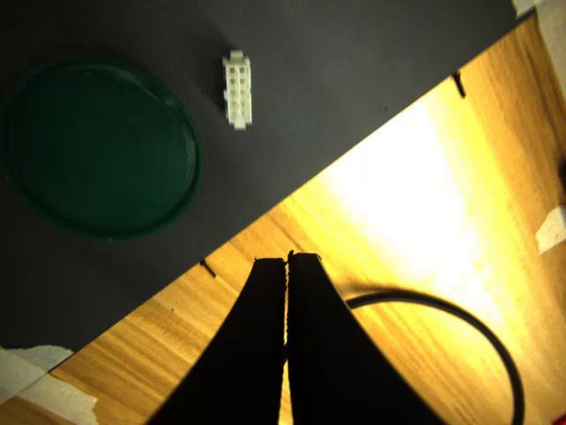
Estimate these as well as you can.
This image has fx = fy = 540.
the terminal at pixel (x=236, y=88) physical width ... 1cm.
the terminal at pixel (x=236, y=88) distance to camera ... 21cm.
